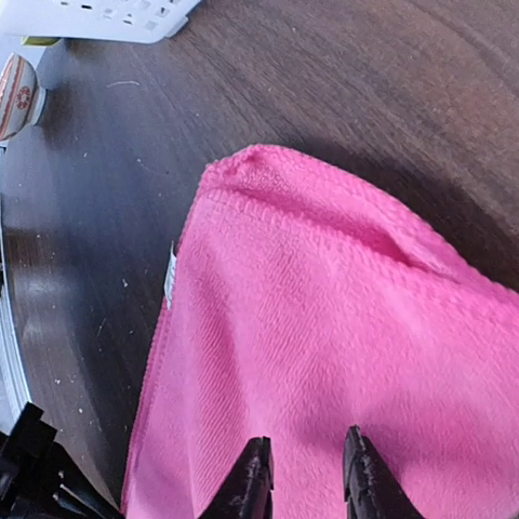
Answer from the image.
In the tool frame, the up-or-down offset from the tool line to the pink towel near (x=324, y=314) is 2.8 centimeters up.
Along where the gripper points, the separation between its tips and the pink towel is 3.0 centimeters.
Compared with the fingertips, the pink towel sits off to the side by 0.5 centimeters right.
